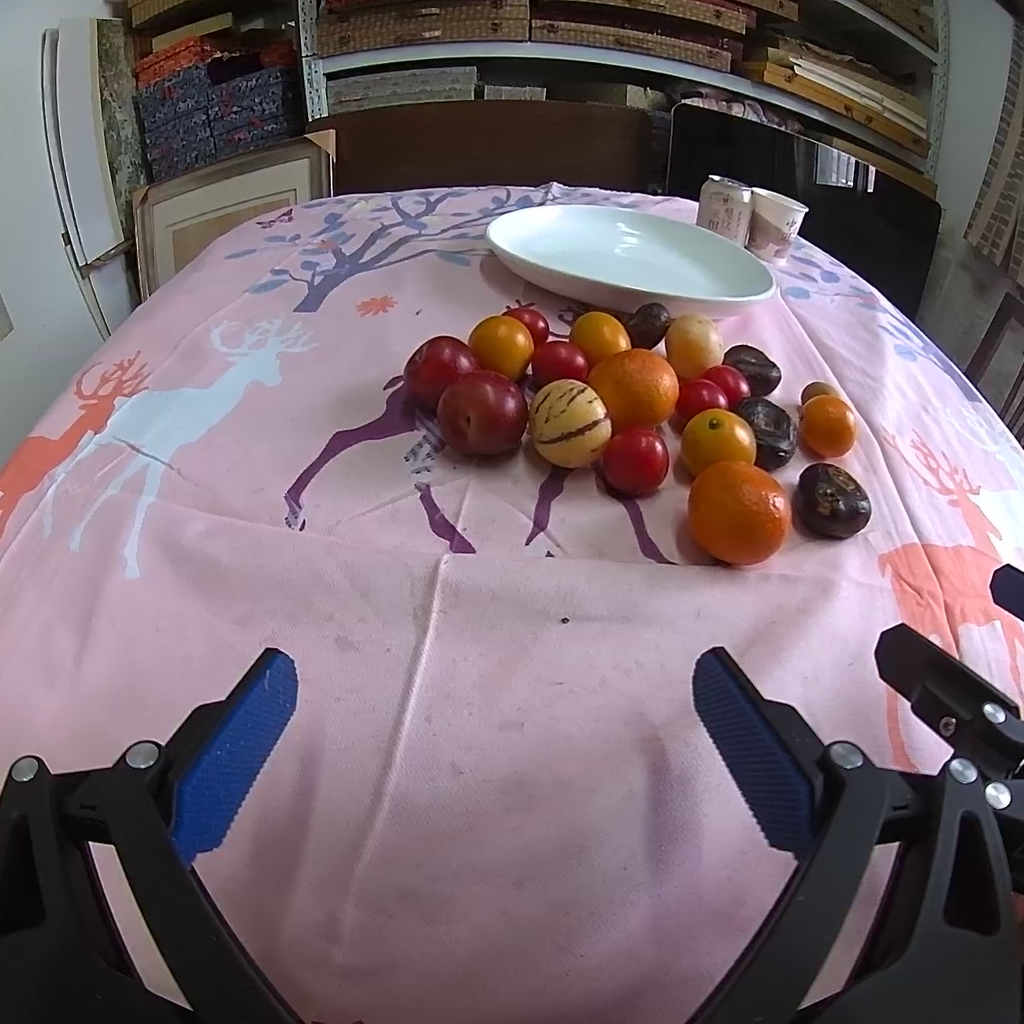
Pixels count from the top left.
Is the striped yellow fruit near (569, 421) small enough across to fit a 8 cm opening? Yes.
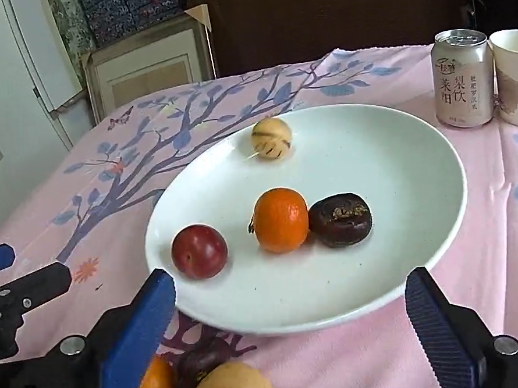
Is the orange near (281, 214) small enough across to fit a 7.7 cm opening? Yes.
